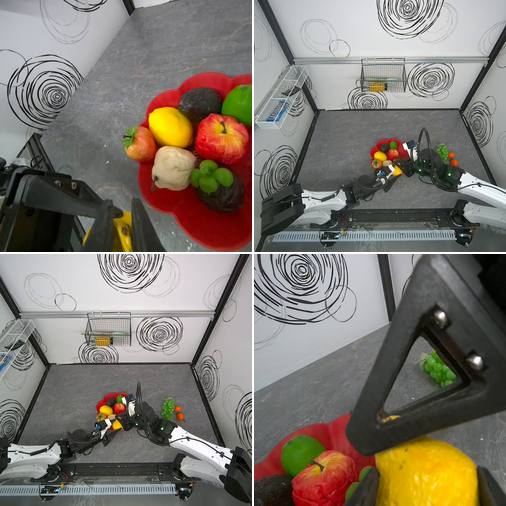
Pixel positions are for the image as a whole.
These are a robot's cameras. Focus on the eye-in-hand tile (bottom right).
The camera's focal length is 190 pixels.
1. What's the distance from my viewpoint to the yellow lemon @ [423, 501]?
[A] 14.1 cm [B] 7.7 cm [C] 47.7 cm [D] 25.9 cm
B
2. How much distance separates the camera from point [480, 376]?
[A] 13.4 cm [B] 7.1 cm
B
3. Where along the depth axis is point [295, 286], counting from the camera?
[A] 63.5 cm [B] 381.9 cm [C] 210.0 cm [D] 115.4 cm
A
